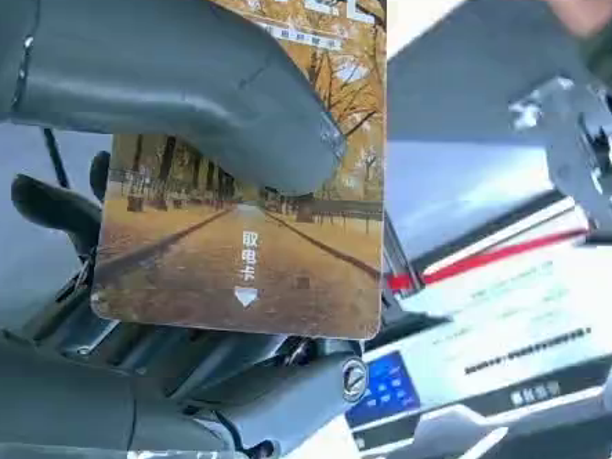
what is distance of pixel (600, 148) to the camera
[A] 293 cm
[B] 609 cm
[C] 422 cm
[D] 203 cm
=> D
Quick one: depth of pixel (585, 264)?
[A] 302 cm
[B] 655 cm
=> B
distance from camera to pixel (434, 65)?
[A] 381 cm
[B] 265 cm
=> B
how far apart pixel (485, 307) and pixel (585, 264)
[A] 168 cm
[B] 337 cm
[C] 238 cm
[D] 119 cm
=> D
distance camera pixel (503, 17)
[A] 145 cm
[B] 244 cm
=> B
